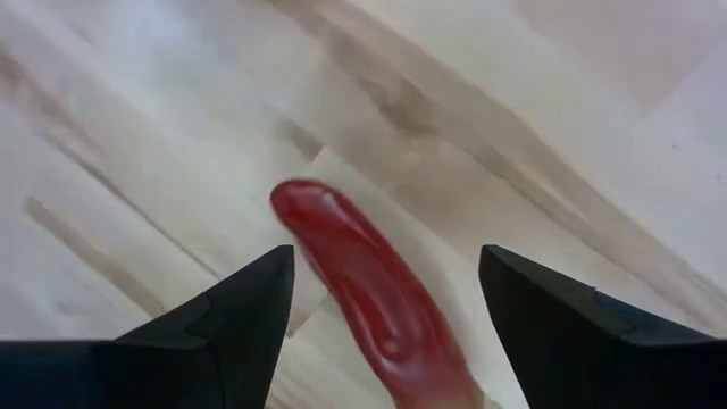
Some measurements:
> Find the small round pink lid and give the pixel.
no small round pink lid in this image
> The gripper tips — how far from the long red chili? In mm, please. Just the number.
40
